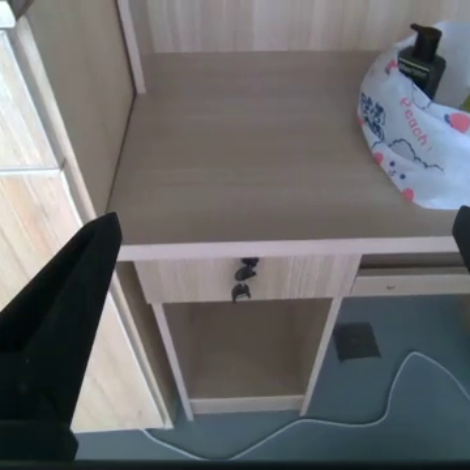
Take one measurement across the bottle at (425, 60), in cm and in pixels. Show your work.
True size ≈ 6.1 cm
Edge pixels: (401, 51), (445, 68)
Apparent size = √((445 - 401)² + (68 - 51)²) = 47 px
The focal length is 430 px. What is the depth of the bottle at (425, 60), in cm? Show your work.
Depth = focal length · true size / apparent size = 430 · 6.1 / 47 = 55.8 cm
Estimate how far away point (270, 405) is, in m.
0.96
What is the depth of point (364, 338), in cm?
109.4
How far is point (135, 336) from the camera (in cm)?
64.1
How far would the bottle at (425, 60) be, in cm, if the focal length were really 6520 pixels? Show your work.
Depth = focal length · true size / apparent size = 6520 · 6.1 / 47 = 846.2 cm
